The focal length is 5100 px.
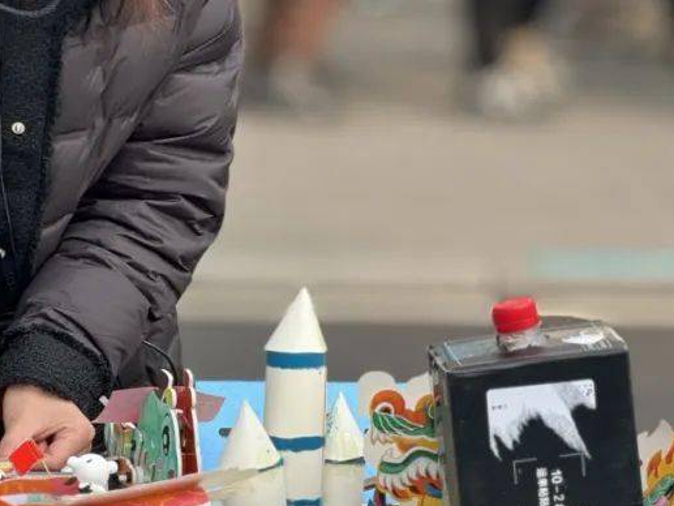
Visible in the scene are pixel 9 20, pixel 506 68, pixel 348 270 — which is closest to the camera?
pixel 9 20

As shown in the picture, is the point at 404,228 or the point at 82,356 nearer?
the point at 82,356

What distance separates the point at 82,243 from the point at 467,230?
10.0 metres

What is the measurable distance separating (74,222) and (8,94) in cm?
36

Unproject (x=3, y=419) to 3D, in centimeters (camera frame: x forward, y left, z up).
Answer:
(625, 41, -20)

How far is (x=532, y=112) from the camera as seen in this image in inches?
798

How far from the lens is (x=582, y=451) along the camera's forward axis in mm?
5144

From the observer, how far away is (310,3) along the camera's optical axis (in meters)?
20.2

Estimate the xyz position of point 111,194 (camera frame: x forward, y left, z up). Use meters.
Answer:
(6.54, 0.29, 0.07)

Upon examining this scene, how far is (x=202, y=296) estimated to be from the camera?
48.5 feet

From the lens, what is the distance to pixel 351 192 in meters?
17.5

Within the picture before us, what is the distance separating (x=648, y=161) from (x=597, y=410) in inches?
532

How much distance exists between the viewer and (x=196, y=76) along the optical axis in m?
6.49

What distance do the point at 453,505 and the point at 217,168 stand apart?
4.89ft

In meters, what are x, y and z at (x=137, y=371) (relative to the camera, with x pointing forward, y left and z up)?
(6.61, 0.26, -0.15)

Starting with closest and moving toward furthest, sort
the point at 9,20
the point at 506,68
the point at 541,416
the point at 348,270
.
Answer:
1. the point at 541,416
2. the point at 9,20
3. the point at 348,270
4. the point at 506,68

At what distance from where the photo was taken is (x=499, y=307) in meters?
5.09

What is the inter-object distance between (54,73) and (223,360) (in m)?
6.87

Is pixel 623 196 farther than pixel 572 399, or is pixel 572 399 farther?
pixel 623 196

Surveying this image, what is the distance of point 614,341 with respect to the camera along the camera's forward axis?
5.17m

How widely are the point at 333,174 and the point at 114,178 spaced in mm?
11612

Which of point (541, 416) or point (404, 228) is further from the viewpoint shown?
point (404, 228)

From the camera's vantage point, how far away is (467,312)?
14.6 m
